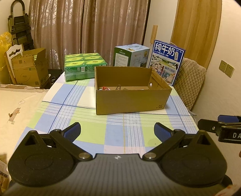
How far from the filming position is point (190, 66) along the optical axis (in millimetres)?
783

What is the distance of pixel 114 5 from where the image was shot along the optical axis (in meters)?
1.145

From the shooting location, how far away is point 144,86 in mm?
699

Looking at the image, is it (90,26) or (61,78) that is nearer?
(61,78)

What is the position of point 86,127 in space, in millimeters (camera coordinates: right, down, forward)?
(-120, 123, 415)

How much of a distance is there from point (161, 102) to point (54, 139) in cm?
50.7

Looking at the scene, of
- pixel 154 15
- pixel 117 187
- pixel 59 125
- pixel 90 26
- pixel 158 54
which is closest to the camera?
pixel 117 187

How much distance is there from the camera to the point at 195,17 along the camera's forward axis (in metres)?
0.565

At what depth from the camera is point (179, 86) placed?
0.876 metres

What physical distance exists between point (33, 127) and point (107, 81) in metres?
0.450

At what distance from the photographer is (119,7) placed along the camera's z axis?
3.873 ft

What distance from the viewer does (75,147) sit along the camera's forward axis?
6.7 centimetres

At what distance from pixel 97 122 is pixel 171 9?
0.978 m

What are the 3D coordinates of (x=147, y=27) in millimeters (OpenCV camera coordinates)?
(398, -919, 1277)

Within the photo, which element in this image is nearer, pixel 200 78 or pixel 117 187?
pixel 117 187

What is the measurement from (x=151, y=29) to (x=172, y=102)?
958mm

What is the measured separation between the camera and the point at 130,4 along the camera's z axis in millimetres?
1120
